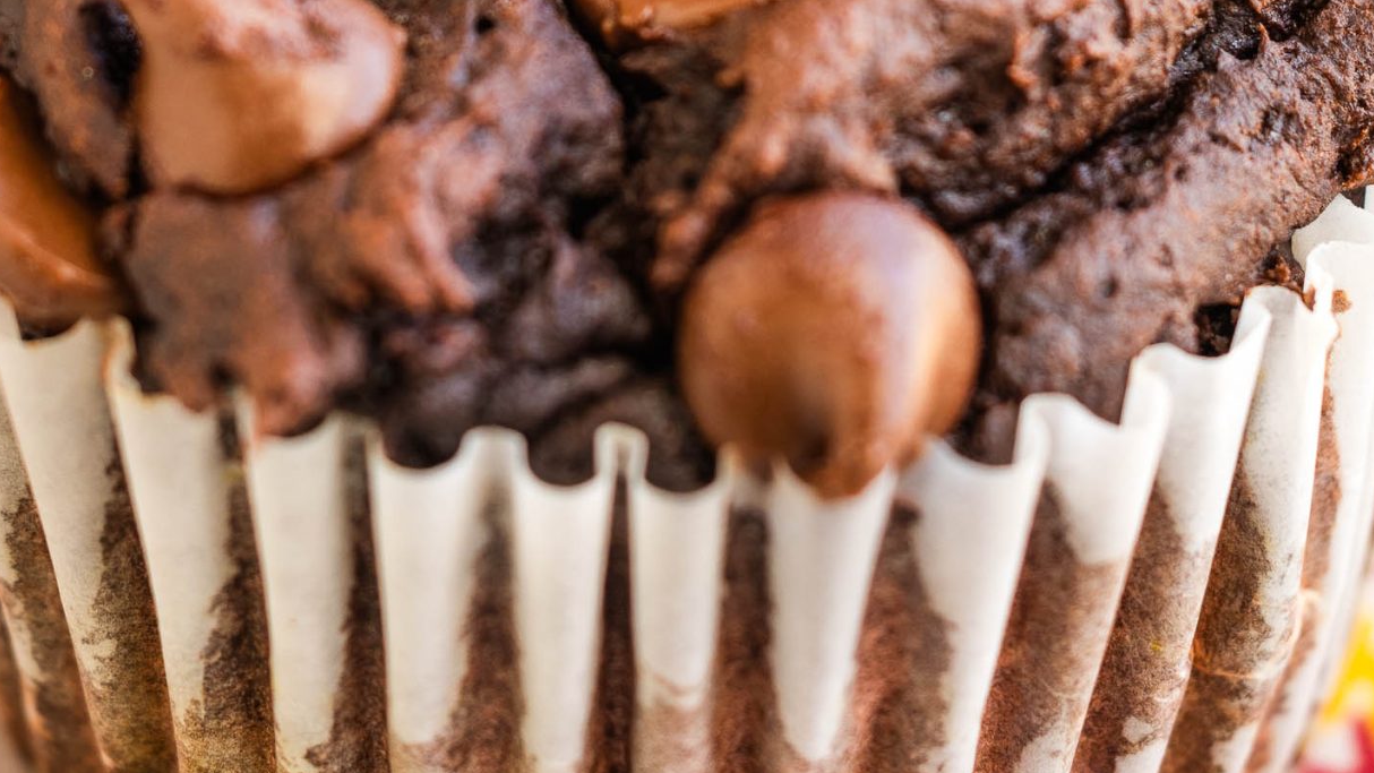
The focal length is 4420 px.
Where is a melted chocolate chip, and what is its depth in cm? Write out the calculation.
Position in the image: (831, 340)
Edges: (692, 409), (967, 269)
Span in the image = sqrt((967 - 692)^2 + (409 - 269)^2) = 309 px
Actual span ≈ 1.2 cm
Depth = focal length * actual span / span in the image = 4420 * 1.2 / 309 = 17.2 cm
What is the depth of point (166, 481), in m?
0.17
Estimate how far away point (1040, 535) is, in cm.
17.5
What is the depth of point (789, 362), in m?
0.16
